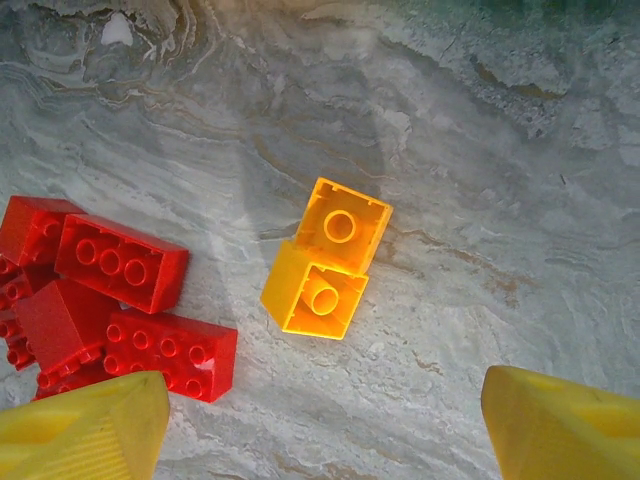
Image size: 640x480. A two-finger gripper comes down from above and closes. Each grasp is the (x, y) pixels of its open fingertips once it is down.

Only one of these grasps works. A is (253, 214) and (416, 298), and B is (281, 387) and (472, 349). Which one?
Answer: A

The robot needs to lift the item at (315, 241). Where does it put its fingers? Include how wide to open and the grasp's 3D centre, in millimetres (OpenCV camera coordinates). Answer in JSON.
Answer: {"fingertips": [[267, 228], [394, 286]], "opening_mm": 64, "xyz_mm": [3, 7, 176]}

